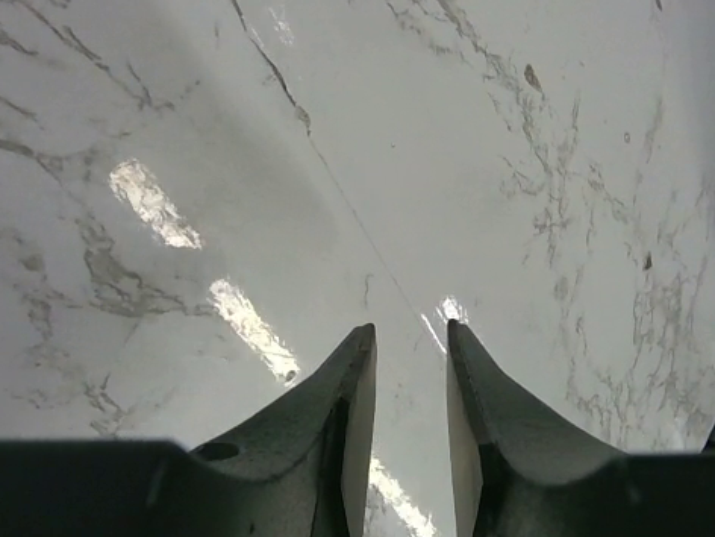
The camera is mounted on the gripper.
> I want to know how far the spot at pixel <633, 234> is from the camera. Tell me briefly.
The camera is 338 millimetres from the spot at pixel <633, 234>.
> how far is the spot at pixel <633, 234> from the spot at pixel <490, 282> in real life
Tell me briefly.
Approximately 135 millimetres.
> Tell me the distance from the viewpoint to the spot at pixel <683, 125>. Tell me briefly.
Depth: 360 millimetres.
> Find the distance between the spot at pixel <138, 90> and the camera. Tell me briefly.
It's roughly 157 millimetres from the lens.
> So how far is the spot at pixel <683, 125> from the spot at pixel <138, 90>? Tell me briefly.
About 338 millimetres.
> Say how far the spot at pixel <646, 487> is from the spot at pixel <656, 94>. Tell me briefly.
My estimate is 357 millimetres.
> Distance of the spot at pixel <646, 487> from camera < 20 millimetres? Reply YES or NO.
NO.
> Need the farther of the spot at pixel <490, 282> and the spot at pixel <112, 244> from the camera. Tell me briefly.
The spot at pixel <490, 282> is further away.
